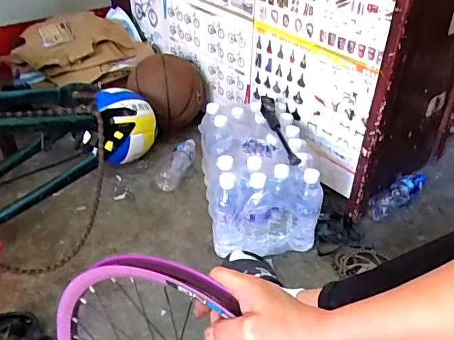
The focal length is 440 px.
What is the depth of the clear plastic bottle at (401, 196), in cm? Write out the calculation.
Edges: (369, 216), (424, 175)
Actual size ~ 18.7 cm
Apparent size = sqrt((424 - 369)**2 + (216 - 175)**2) = 69 px
Depth = focal length * actual size / apparent size = 440 * 18.7 / 69 = 119.2 cm
